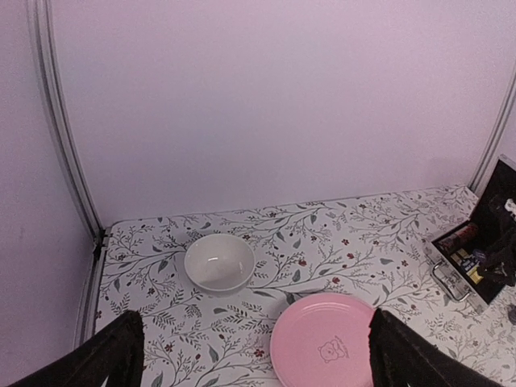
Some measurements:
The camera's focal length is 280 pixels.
Query: How far is the case from me, looking through this camera? In centimetres, please. Just the number.
Result: 48
Query: How wide is the white bowl from the gripper's point of view? In centimetres, please. Just the number.
Result: 11
Query: What's the distance from my viewpoint to the white bowl? In centimetres, please. Just the number.
Result: 47
